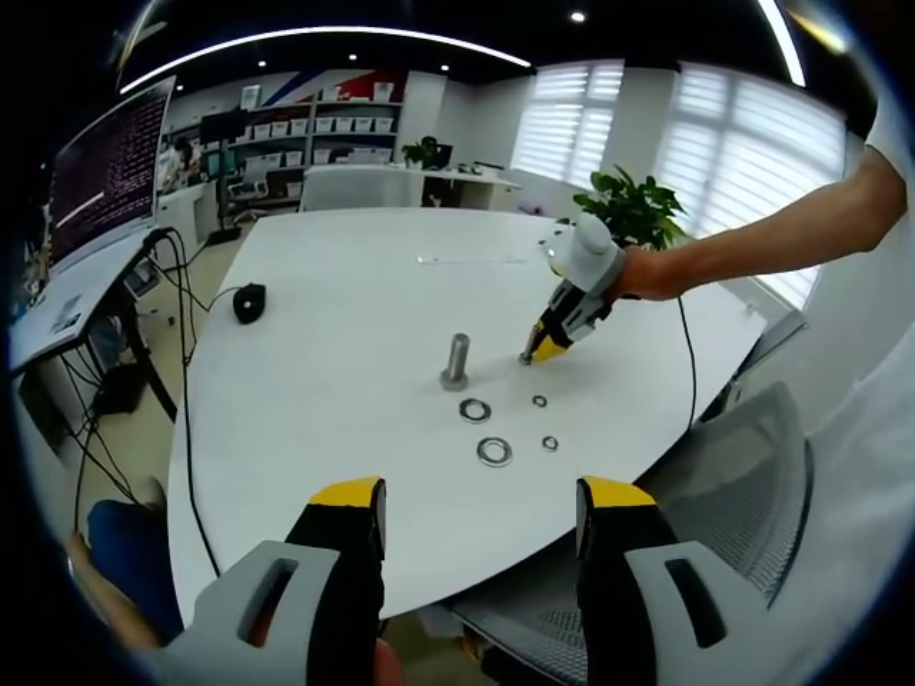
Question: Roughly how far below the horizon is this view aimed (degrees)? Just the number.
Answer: 36

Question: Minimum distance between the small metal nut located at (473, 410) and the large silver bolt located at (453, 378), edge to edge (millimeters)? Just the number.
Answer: 16

